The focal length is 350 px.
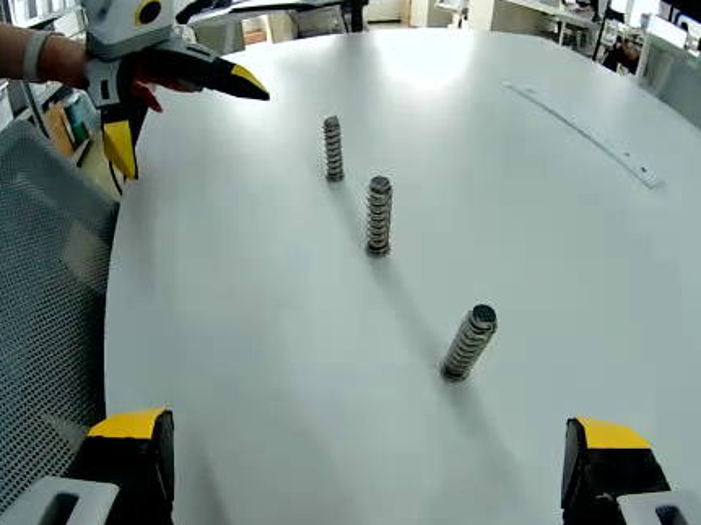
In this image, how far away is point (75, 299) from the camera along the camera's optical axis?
0.225 meters

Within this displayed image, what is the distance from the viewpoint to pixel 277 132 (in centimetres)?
37.0

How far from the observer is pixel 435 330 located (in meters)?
0.201

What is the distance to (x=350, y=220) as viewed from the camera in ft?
0.876

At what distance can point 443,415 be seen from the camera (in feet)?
0.546

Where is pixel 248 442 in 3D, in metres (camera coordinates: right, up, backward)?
(-0.054, -0.095, -0.158)

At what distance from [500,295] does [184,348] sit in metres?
0.208

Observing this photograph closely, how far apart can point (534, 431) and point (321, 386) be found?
122 mm

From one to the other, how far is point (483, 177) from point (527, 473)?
253 millimetres

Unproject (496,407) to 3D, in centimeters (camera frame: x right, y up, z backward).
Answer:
(8.0, -8.0, -16.6)

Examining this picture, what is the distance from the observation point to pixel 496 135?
1.175 feet

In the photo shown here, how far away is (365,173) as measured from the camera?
308mm

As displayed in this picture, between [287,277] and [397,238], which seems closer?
[287,277]

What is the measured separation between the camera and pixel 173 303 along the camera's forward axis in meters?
0.218

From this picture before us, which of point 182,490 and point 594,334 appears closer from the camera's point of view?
point 182,490

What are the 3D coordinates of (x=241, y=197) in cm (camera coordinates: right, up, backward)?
(-9.7, 5.7, -29.1)

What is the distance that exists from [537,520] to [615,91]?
85.8 centimetres

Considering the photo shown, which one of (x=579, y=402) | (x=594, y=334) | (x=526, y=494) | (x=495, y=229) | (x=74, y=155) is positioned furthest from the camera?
(x=74, y=155)

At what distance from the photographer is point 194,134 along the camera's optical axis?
15.19 inches

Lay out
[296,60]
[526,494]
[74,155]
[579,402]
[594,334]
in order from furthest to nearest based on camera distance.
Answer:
[74,155]
[296,60]
[594,334]
[579,402]
[526,494]

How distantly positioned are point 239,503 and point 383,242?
0.183 metres

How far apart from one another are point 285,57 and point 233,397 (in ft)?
2.116

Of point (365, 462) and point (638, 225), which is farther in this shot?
point (638, 225)
